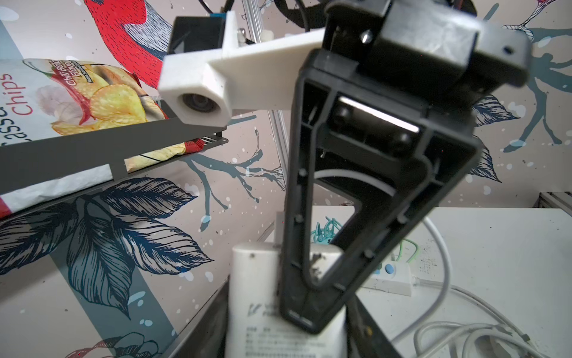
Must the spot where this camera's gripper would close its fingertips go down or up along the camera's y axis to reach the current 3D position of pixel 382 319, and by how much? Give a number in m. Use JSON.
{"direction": "down", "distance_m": 0.175}

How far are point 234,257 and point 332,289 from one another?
3.7 centimetres

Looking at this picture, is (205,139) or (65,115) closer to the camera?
(65,115)

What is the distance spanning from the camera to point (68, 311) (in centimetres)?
30.1

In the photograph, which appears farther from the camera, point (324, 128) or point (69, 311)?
point (69, 311)

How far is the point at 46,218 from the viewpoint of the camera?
0.29m

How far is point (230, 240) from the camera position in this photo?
1.909ft

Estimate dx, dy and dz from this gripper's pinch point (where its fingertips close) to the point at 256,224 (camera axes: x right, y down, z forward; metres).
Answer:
(-0.096, 0.105, 0.588)

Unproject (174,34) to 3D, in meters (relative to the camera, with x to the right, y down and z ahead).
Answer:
(-0.055, -0.065, 0.100)

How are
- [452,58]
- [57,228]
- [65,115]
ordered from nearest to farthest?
[452,58] < [65,115] < [57,228]

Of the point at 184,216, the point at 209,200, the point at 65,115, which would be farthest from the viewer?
the point at 209,200

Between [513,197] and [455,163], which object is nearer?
[455,163]

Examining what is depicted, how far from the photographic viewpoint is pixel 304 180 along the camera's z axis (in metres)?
0.07

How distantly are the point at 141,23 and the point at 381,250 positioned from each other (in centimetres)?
57.8

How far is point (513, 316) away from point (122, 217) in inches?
25.78

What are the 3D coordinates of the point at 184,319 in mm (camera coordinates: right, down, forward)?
(-221, 298, 442)

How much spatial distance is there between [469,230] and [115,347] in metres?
0.75

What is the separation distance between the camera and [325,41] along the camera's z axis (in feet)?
0.25

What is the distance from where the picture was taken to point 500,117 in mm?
513

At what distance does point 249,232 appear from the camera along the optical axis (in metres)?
0.65

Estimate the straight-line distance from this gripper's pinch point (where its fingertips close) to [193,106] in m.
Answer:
0.10

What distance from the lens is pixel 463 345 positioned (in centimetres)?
28.1

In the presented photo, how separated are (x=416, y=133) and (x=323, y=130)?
30 mm

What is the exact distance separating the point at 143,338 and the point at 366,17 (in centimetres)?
54.1

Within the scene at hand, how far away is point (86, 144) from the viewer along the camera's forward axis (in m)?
0.20

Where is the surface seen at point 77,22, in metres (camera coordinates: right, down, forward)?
(-0.346, -0.236, 0.333)

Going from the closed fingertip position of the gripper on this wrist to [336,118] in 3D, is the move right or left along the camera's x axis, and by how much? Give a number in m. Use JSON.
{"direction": "right", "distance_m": 0.019}
